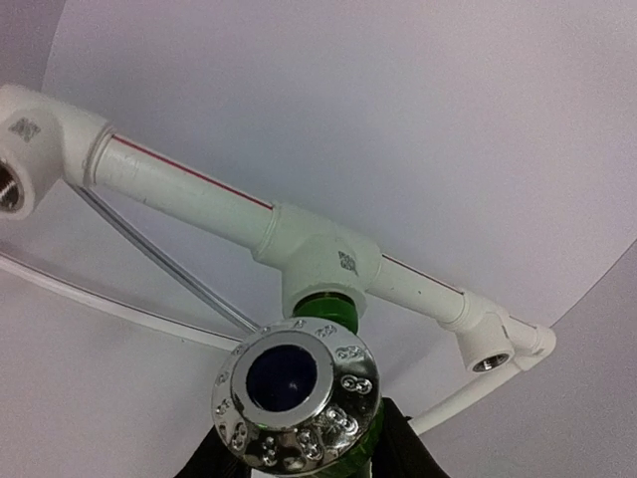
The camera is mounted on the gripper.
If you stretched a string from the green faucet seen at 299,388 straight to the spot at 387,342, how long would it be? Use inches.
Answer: ~22.0 inches
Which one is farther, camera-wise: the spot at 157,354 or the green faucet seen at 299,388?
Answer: I think the spot at 157,354.
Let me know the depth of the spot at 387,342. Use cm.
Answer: Somewhere near 58.6 centimeters.
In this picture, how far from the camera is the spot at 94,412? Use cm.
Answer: It's about 34.3 centimeters away.
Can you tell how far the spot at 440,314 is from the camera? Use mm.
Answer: The spot at 440,314 sits about 212 millimeters away.
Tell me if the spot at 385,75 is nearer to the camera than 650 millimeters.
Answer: yes
